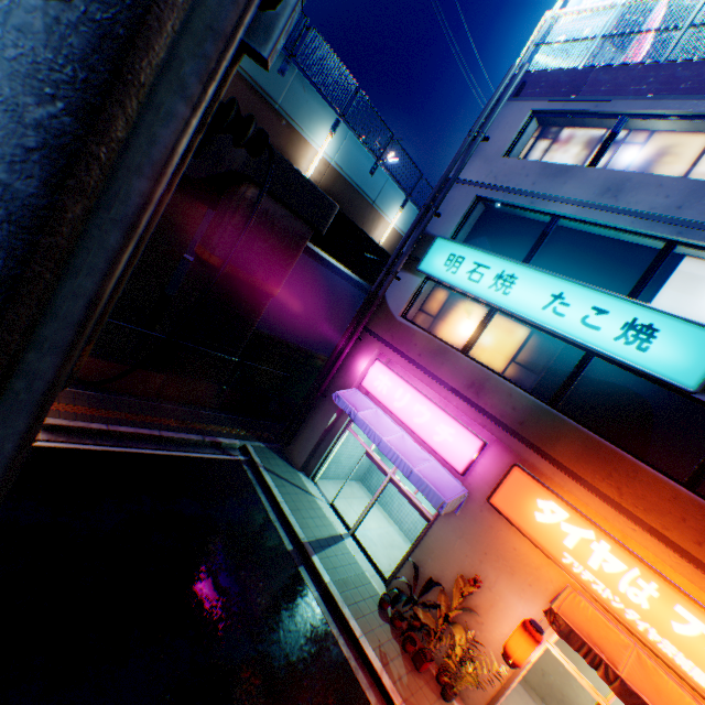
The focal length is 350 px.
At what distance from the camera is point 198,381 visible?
41.7ft

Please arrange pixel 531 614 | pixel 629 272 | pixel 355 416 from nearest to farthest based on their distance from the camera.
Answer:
pixel 531 614
pixel 629 272
pixel 355 416

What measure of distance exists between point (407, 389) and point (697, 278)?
292 inches

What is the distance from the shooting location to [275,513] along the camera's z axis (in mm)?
10547

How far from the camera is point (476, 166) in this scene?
11.8 meters

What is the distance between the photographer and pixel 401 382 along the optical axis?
11.4m

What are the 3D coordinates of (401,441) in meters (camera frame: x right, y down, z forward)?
(1.48, 2.68, 10.67)

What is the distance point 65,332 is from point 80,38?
1.72 ft

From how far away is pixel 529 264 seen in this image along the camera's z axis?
10.4m

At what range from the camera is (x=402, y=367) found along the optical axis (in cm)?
1142

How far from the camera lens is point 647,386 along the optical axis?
26.1 feet

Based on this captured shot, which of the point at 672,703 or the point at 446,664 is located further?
the point at 446,664

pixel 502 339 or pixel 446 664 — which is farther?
pixel 502 339

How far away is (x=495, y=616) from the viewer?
820 cm

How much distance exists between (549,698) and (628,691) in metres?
5.07

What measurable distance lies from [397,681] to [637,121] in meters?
14.9

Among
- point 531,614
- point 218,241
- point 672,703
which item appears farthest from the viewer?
point 218,241

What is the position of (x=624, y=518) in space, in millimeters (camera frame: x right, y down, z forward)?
(5452, 3329, 7078)

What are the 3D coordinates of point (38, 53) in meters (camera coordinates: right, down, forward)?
(-0.37, -0.35, 0.42)

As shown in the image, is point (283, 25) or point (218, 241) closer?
point (283, 25)

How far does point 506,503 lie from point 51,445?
10.9m

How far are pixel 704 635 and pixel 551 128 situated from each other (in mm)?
13036

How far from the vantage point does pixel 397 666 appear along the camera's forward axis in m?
7.95
